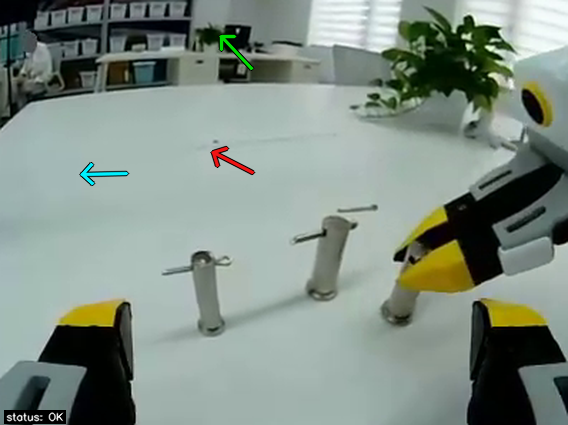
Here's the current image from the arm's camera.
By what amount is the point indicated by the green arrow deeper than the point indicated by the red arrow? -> Roughly 2482mm
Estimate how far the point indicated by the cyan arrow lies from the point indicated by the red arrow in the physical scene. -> Roughly 207mm
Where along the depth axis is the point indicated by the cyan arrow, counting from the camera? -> Roughly 348mm
